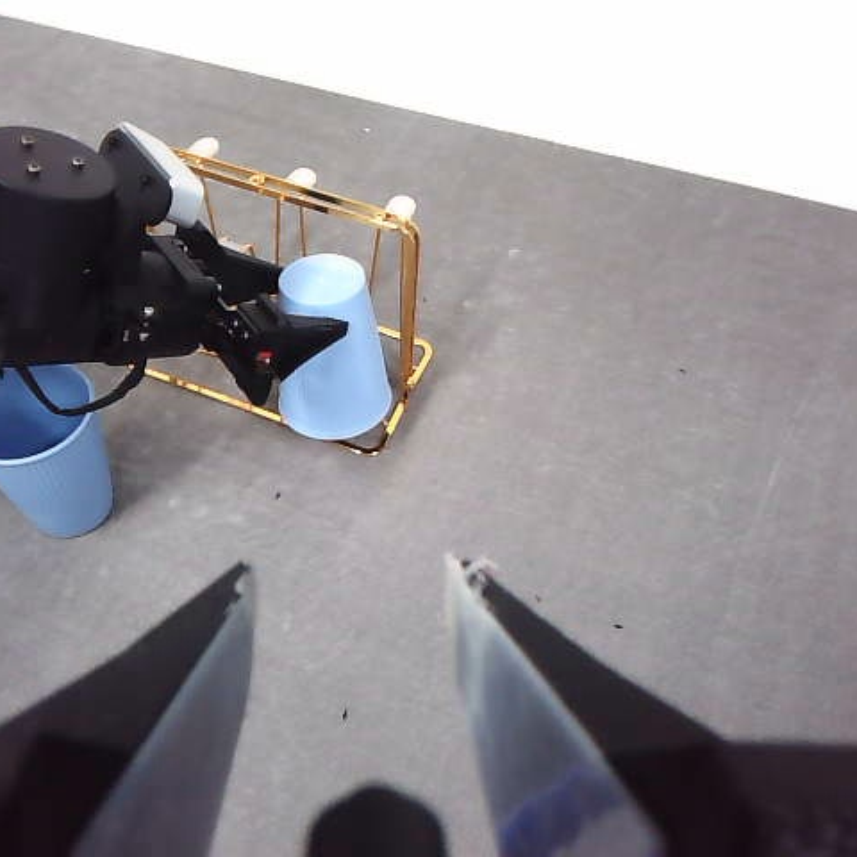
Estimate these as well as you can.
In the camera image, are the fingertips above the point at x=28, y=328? No.
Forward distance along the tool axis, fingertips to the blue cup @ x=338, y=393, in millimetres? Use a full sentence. The forward offset of the blue cup @ x=338, y=393 from the gripper's fingertips along the tool axis is 399 millimetres.
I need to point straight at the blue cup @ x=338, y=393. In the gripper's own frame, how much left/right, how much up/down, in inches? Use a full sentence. The in-plane displacement from the gripper axis to the blue cup @ x=338, y=393 amounts to 0.7 inches to the left and 4.0 inches down.
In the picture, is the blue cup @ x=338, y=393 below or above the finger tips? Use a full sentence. In the picture, the blue cup @ x=338, y=393 is above the finger tips.
